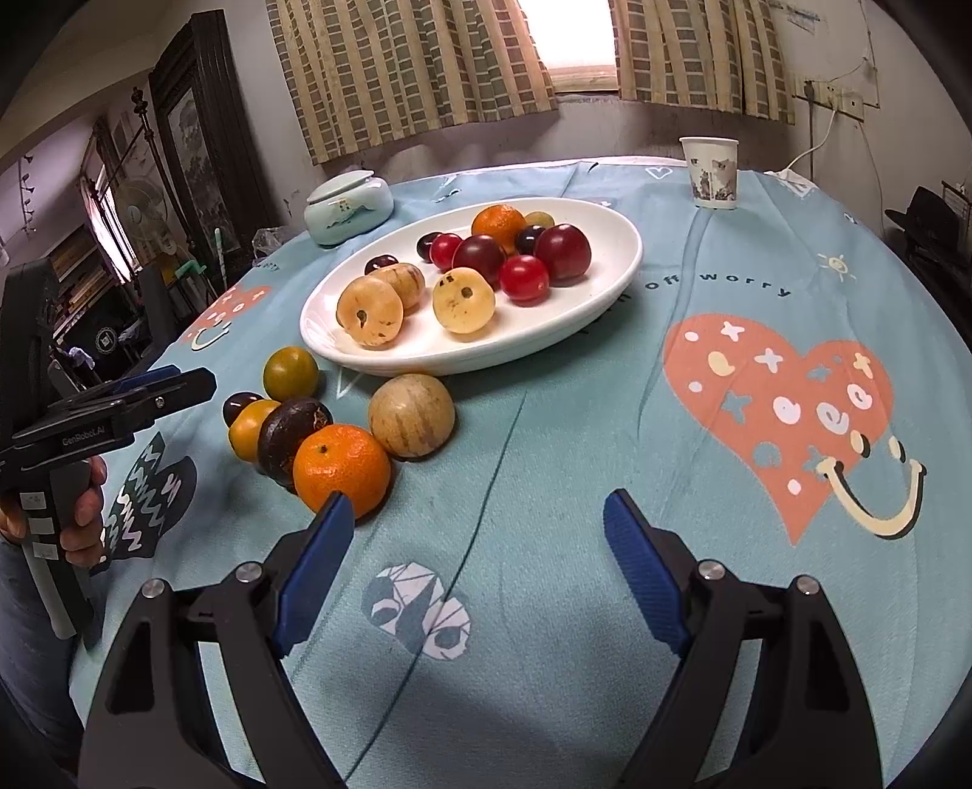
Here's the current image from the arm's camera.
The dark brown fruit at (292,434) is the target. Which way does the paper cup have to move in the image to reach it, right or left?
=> left
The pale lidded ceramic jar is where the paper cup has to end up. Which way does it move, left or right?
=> left
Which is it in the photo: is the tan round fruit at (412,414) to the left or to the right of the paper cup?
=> left
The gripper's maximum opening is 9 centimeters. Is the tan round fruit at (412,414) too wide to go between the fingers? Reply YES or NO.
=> NO
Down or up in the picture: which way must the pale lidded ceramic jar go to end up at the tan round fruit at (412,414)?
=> down
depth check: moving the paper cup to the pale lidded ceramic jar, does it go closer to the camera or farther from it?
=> farther
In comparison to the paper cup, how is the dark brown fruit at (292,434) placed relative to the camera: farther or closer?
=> closer
